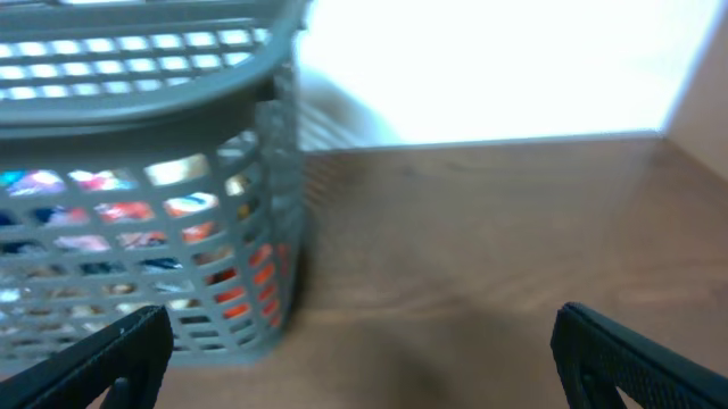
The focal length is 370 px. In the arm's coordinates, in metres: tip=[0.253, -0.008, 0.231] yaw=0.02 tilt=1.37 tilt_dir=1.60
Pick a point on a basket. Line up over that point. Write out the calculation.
Basket: pixel (138, 103)
Spot straight below the gripper: below the image
Offset right in the image: about -0.083 m
Offset up in the image: about 0.080 m
Image right, in the arm's axes = (cos(yaw), sin(yaw)) = (cos(0.02), sin(0.02)) = (1.000, 0.020)
Image up, in the arm's axes = (-sin(yaw), cos(yaw)) = (-0.020, 1.000)
Move = offset right * image right + offset up * image up = -0.083 * (1.000, 0.020) + 0.080 * (-0.020, 1.000) = (-0.085, 0.078) m
Target = tip + move = (0.253, -0.008) + (-0.085, 0.078) = (0.168, 0.070) m
Length of the move = sqrt((-0.085)^2 + 0.078^2) = 0.115 m
Already lined up (within 0.02 m)? 0.115 >= 0.02, so no
